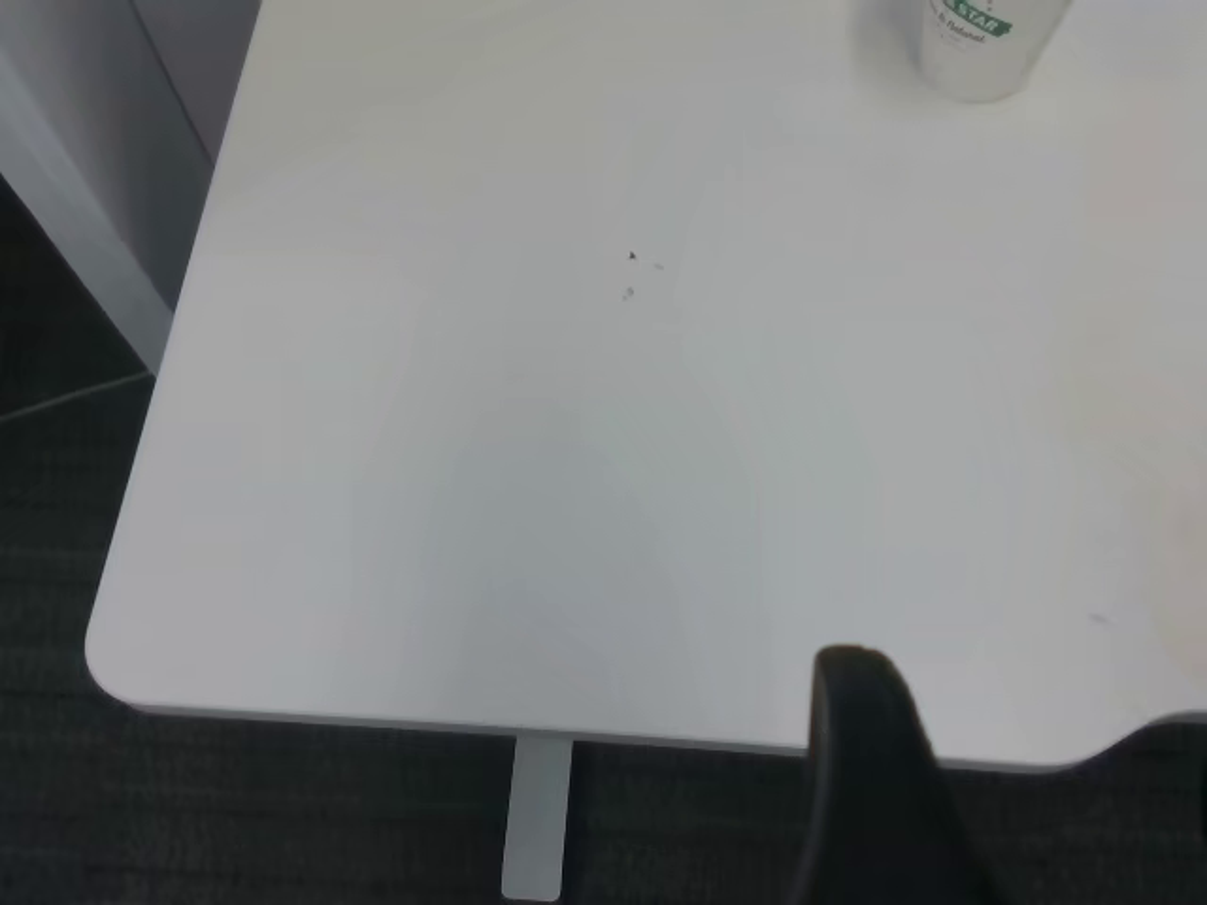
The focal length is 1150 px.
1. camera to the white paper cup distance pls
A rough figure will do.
The camera is 0.58 metres from the white paper cup.
